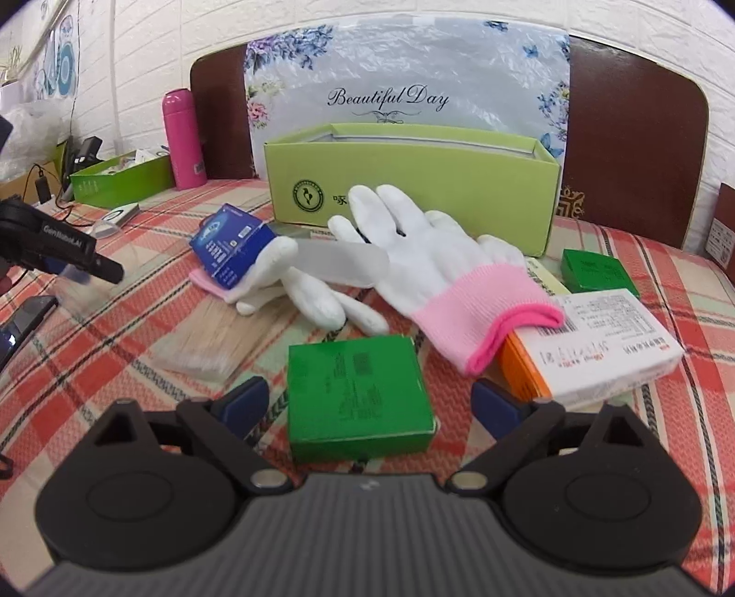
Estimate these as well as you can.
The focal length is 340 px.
To grasp the green box at 356,394, the gripper must open about 6.2 cm.
Of the blue box at 229,248 and the light green open carton at 413,183, the shallower in depth is the blue box.
Between the pink bottle at 183,137 and the green box at 356,394, the one closer to the camera is the green box.
A straight line from the green box at 356,394 to the blue box at 229,248 would be 15.5 cm long.
